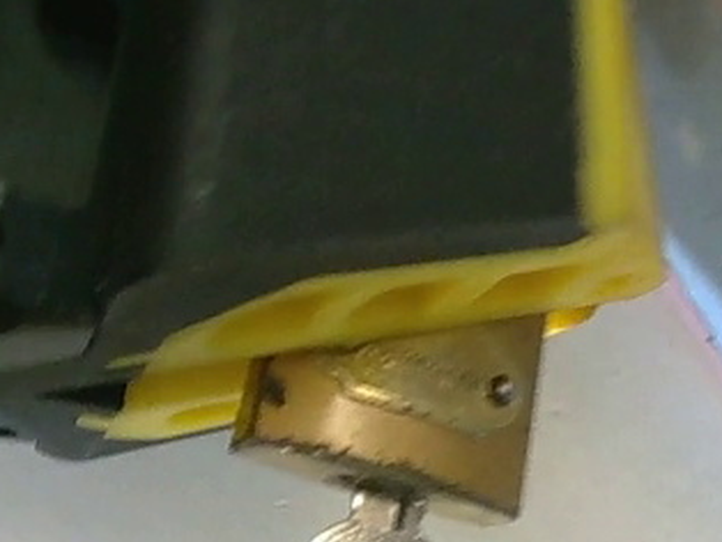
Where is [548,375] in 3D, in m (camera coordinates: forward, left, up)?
(0.141, -0.029, -0.016)

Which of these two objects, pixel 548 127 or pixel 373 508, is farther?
pixel 373 508

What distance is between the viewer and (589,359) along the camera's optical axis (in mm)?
141

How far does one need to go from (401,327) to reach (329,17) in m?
0.030

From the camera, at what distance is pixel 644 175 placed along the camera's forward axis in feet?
0.250

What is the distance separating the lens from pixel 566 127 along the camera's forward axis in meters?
0.071

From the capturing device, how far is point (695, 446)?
0.439ft

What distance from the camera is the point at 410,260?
0.062 m

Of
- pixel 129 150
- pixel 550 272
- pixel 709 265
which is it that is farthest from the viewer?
pixel 709 265

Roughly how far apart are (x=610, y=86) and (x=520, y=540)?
0.079m

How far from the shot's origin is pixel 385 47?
0.066m

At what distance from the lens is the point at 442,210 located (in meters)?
0.063

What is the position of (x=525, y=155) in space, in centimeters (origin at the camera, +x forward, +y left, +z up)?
(6.8, -1.2, 0.9)

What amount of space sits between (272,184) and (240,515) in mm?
93

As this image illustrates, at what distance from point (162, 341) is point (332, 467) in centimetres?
2.8

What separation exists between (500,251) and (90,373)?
0.032m

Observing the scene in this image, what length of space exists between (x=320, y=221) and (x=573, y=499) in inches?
3.57

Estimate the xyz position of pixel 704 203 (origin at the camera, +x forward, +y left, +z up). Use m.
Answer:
(0.116, -0.044, 0.009)

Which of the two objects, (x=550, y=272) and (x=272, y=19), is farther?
(x=550, y=272)

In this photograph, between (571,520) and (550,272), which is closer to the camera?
(550,272)

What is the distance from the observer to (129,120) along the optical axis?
0.062 meters

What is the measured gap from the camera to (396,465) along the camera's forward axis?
8.4cm

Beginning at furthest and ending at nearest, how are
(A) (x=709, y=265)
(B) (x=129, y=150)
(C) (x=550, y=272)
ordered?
(A) (x=709, y=265) → (C) (x=550, y=272) → (B) (x=129, y=150)
